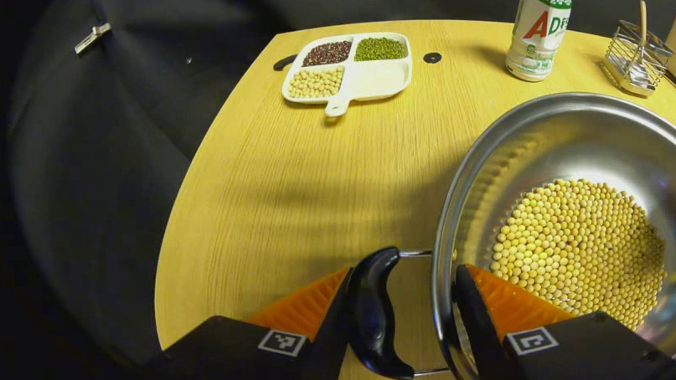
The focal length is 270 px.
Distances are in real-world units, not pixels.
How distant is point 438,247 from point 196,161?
288 mm

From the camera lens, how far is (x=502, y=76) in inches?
10.39

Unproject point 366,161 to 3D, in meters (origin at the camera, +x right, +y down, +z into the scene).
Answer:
(0.026, -0.029, 0.241)

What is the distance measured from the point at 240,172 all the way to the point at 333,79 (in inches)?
6.28

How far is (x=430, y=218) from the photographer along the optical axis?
0.658 ft

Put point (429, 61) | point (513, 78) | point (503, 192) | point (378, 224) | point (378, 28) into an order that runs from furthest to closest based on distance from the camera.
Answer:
point (378, 28)
point (429, 61)
point (513, 78)
point (378, 224)
point (503, 192)

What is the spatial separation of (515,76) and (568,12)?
0.421ft

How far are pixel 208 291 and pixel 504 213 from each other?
257 mm

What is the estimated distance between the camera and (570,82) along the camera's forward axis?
9.14 inches

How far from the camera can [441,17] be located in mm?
416

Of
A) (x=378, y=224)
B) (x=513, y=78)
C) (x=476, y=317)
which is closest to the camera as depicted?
(x=476, y=317)

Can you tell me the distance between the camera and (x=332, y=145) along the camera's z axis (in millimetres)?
260

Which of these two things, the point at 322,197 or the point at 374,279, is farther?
the point at 322,197

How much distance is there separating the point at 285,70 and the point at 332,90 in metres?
0.125

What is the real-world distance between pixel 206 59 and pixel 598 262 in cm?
75.5

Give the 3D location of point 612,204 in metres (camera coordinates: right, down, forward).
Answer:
(0.238, 0.029, 0.145)

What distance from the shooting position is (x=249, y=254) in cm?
21.8

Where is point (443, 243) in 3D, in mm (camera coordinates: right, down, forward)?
(46, 29, 114)

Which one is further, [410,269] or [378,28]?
[378,28]

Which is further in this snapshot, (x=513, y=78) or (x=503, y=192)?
(x=513, y=78)

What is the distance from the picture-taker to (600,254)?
5.23 inches

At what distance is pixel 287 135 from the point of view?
281 millimetres

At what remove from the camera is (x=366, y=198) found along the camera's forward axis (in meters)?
0.222
